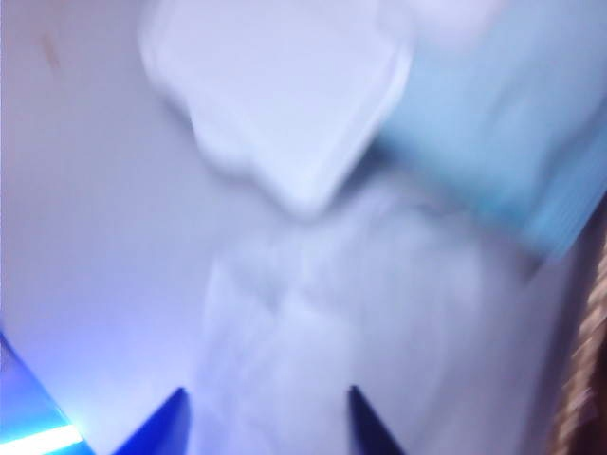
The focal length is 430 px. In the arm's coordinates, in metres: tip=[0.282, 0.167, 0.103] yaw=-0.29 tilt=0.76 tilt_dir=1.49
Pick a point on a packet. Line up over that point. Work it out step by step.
Packet: at (494, 141)
Going straight down, the gripper lands at: (325, 356)
Gap right in the picture: about 0.058 m
Gap up in the picture: about 0.069 m
Picture right, in the arm's axes = (cos(yaw), sin(yaw)) = (cos(-0.29), sin(-0.29)) = (0.958, -0.286)
Picture up, in the arm's axes = (-sin(yaw), cos(yaw)) = (0.286, 0.958)
Move = gap right * picture right + gap up * picture up = 0.058 * (0.958, -0.286) + 0.069 * (0.286, 0.958) = (0.075, 0.050) m
Target = tip + move = (0.282, 0.167) + (0.075, 0.050) = (0.357, 0.217) m
Length of the move = sqrt(0.075^2 + 0.050^2) = 0.090 m
Already lined up (within 0.02 m)? 0.090 >= 0.02, so no
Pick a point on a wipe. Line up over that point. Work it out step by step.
Wipe: at (313, 313)
Going straight down, the gripper lands at: (325, 356)
Gap right in the picture: about -0.005 m
Gap up in the picture: about 0.017 m
Picture right, in the arm's axes = (cos(yaw), sin(yaw)) = (cos(-0.29), sin(-0.29)) = (0.958, -0.286)
Picture up, in the arm's axes = (-sin(yaw), cos(yaw)) = (0.286, 0.958)
Move = gap right * picture right + gap up * picture up = -0.005 * (0.958, -0.286) + 0.017 * (0.286, 0.958) = (0.000, 0.018) m
Target = tip + move = (0.282, 0.167) + (0.000, 0.018) = (0.282, 0.185) m
Length of the move = sqrt(0.000^2 + 0.018^2) = 0.018 m
Already lined up (within 0.02 m)? 0.018 < 0.02, so yes
